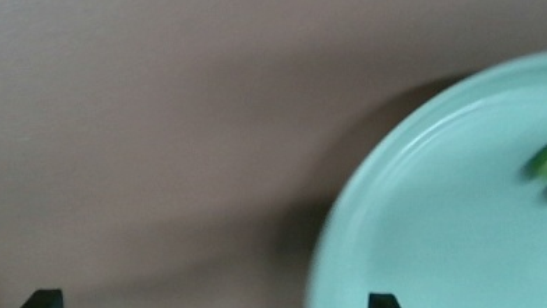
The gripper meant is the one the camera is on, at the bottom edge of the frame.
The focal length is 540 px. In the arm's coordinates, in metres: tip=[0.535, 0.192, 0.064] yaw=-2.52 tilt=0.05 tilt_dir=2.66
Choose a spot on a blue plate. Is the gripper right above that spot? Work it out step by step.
Blue plate: at (539, 290)
Where the gripper would land: (225, 224)
Error right in the image ≈ 0.139 m
Error up in the image ≈ -0.034 m
Image right, in the arm's axes = (cos(yaw), sin(yaw)) = (cos(-2.52), sin(-2.52)) = (-0.813, -0.582)
Image up, in the arm's axes = (-sin(yaw), cos(yaw)) = (0.582, -0.813)
Move = error right · image right + error up · image up = 0.139 · (-0.813, -0.582) + (-0.034) · (0.582, -0.813) = (-0.133, -0.053) m
New position = tip + move = (0.535, 0.192) + (-0.133, -0.053) = (0.402, 0.139) m
Length of the move = √((-0.133)² + (-0.053)²) = 0.143 m
Lined up (within 0.02 m)? 0.143 ≥ 0.02, so no
